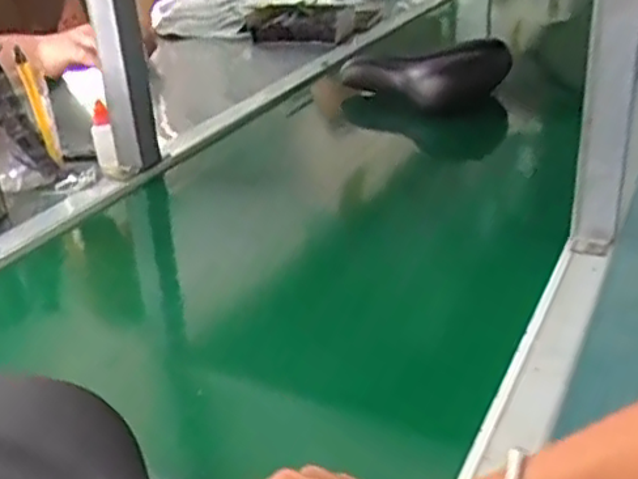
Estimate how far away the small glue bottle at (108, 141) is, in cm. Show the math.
Edge pixels: (95, 102), (124, 179)
Real size ~ 10.0 cm
Apparent size = sqrt((124 - 95)**2 + (179 - 102)**2) = 82 px
Focal length ~ 780 px
Distance = focal length * real size / apparent size = 780 * 10.0 / 82 = 95.1 cm
